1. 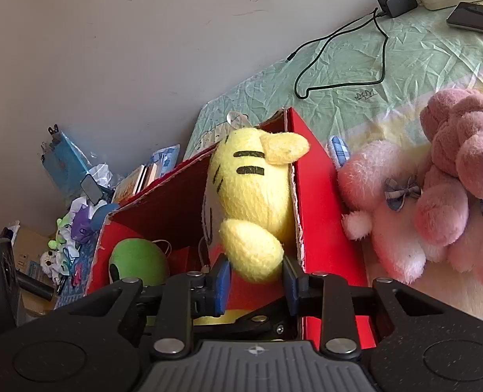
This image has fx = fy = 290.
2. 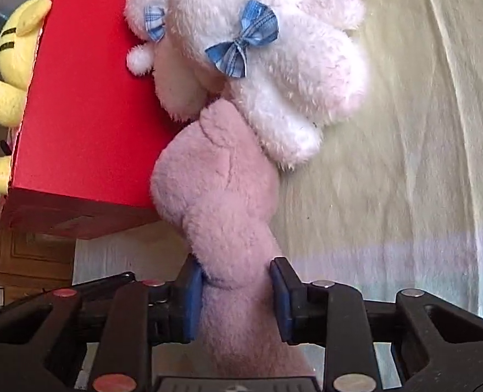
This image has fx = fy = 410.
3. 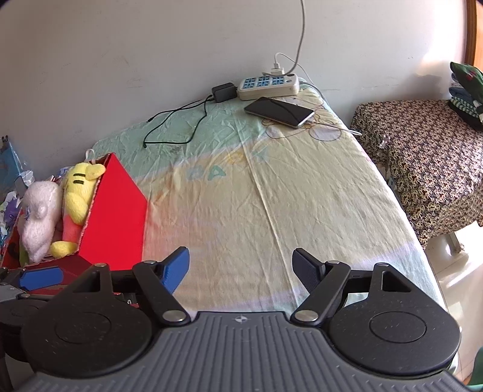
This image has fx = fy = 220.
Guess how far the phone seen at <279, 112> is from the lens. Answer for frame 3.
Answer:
48.7 cm
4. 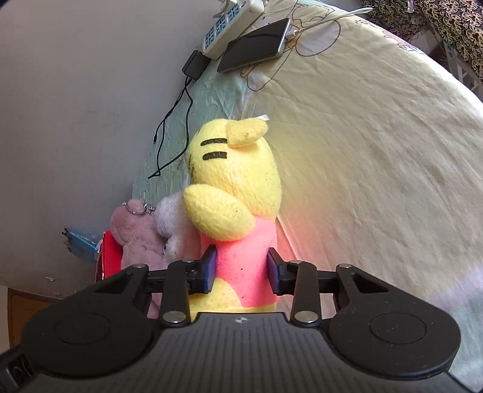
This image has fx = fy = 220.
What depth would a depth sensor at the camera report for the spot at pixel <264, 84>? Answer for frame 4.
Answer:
26.7 cm
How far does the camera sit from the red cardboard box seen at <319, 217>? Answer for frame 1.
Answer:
19.1 cm
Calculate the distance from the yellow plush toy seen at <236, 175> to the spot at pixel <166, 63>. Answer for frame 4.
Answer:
50.7 cm
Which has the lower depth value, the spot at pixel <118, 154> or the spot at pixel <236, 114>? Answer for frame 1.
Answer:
the spot at pixel <236, 114>
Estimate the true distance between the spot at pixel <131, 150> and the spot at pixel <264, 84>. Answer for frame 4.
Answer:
54.7 cm
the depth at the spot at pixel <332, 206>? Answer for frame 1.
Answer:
22.3 cm
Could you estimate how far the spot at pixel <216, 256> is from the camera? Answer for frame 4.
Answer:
12.1 cm
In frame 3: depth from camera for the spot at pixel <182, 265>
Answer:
12.2 cm
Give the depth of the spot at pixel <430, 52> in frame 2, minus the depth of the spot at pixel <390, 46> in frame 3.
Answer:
-39.5 cm
